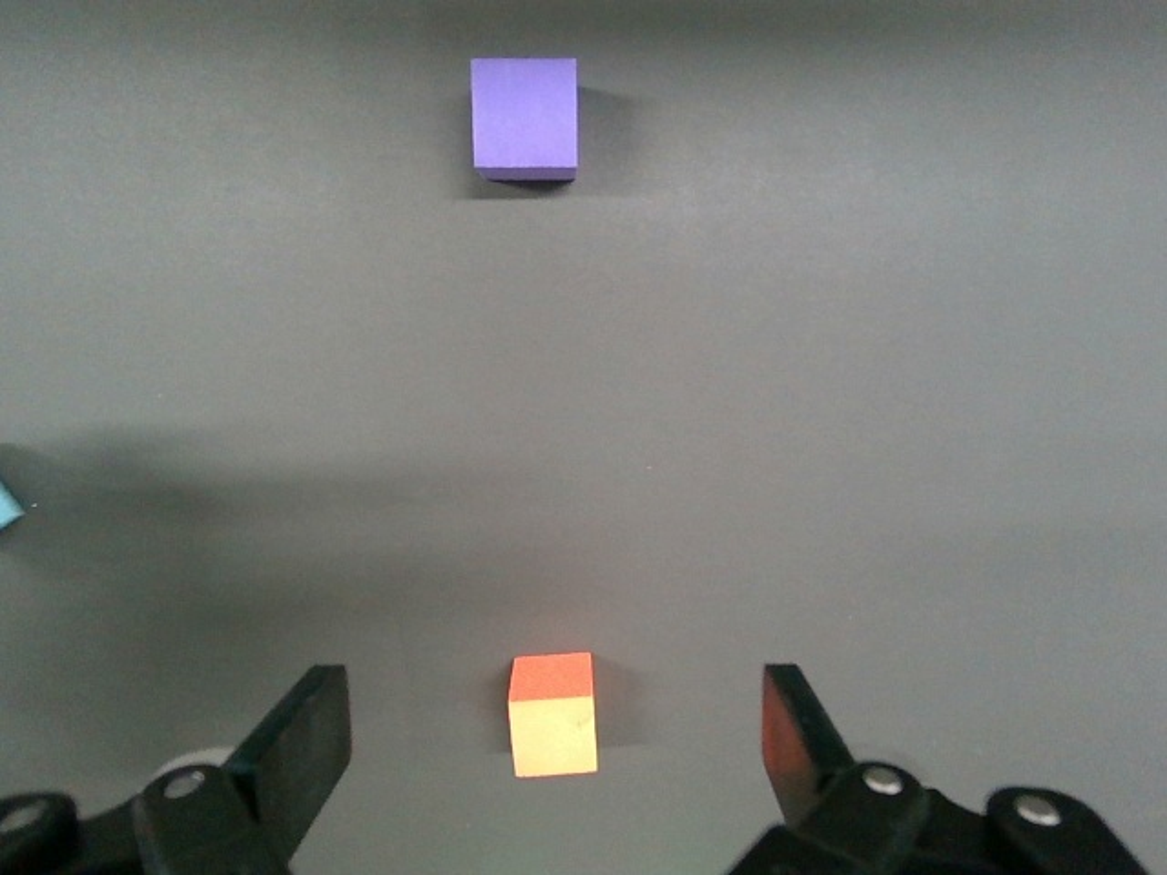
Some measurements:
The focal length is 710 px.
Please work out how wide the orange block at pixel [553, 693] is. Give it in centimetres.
Probably around 6.0 centimetres.
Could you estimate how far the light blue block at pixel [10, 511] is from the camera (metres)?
It's 0.492 metres away.
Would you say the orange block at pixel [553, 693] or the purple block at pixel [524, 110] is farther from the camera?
the orange block
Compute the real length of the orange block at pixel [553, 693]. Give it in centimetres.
It's 8.5 centimetres long.
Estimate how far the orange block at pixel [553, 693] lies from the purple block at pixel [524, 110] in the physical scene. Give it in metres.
roughly 0.391 metres
